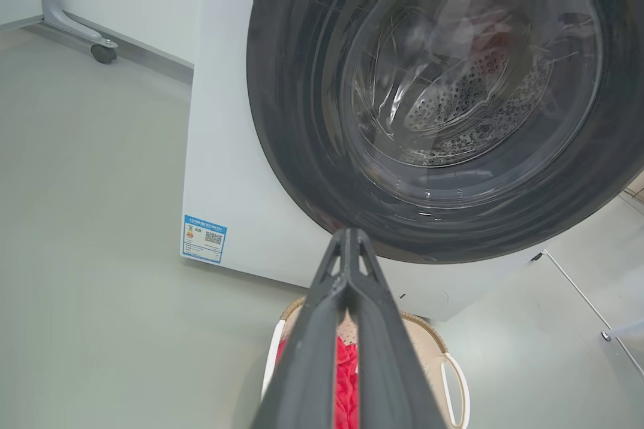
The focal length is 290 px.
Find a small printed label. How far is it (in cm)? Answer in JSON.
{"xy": [202, 234], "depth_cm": 50.8}
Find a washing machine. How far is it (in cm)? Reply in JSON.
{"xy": [439, 123], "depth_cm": 40.2}
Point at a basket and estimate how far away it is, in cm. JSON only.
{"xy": [429, 343], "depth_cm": 51.6}
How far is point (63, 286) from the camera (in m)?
0.451
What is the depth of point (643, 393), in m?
0.979
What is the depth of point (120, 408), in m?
0.390
